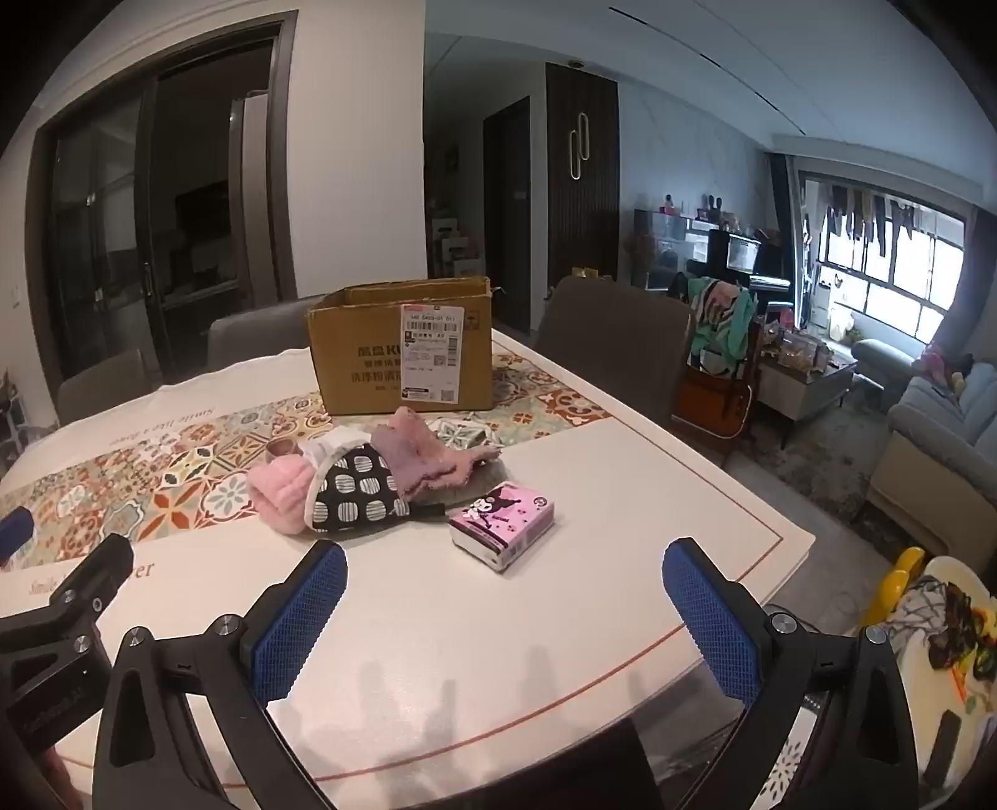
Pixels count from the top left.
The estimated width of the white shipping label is 7 cm.
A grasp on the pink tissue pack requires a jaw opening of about 7 cm.
